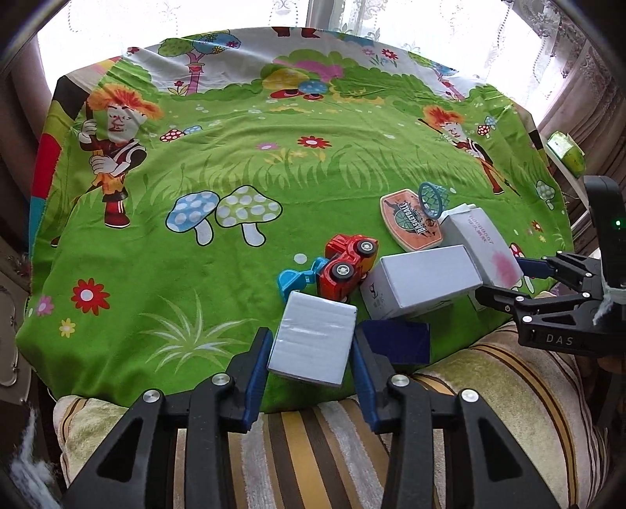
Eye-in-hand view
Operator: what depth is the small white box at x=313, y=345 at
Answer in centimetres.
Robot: 10.5 cm
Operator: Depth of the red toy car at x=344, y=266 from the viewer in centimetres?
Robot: 14.6 cm
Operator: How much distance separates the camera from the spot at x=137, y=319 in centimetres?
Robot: 13.3 cm
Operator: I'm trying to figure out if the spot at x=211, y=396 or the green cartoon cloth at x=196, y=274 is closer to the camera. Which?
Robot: The spot at x=211, y=396
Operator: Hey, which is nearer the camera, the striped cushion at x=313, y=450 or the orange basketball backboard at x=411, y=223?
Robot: The striped cushion
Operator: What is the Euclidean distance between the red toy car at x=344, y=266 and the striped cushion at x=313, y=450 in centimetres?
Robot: 10.4 cm
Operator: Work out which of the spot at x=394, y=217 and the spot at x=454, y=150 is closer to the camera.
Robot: The spot at x=394, y=217
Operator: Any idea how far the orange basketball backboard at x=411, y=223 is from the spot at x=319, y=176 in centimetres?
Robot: 10.3 cm
